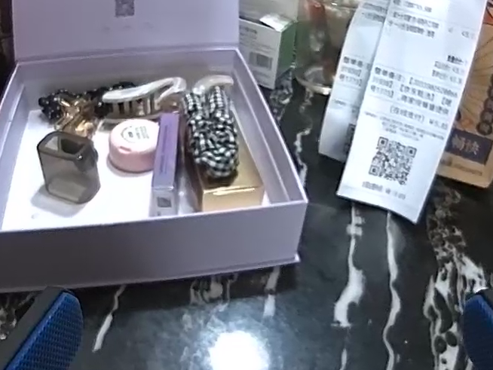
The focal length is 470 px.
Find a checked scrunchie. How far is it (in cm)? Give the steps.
Position in the image: (215, 130)
Edges: (185, 137), (236, 131)
Span in pixels = sqrt((236 - 185)^2 + (137 - 131)^2) = 51 px
True span: about 3.6 cm
Depth = focal length * true span / span in pixels = 470 * 3.6 / 51 = 33.2 cm
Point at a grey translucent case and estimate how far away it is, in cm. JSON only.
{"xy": [68, 166], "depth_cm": 32.7}
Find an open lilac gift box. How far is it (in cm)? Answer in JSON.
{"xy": [132, 251], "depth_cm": 27.8}
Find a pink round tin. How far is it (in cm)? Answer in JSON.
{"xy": [133, 145], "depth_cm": 36.9}
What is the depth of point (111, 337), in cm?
26.2
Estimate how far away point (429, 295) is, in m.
0.31
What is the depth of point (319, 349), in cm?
27.3
